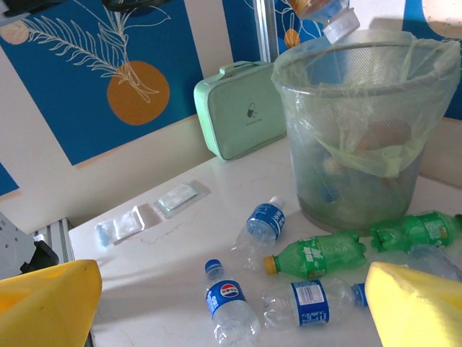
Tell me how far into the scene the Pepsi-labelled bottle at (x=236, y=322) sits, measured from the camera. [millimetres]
380 millimetres

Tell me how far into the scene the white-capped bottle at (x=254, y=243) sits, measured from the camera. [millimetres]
499 millimetres

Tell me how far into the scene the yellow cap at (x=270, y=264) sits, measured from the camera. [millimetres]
457 millimetres

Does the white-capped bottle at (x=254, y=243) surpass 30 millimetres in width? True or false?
true

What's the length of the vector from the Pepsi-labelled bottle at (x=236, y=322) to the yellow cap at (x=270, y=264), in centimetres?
11.0 centimetres

